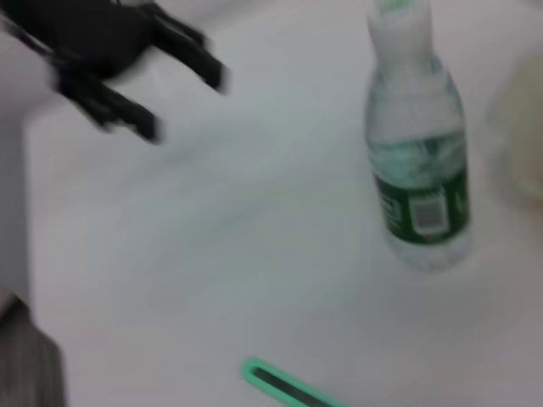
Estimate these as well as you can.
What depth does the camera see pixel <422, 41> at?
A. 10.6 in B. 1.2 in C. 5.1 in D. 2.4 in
A
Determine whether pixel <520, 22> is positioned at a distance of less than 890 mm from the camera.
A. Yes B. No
A
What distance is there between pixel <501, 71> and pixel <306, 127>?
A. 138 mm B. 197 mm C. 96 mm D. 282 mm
B
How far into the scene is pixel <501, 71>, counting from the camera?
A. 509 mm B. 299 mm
A
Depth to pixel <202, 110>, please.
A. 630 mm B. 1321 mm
A
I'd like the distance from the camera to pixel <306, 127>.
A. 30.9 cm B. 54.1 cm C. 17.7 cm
B
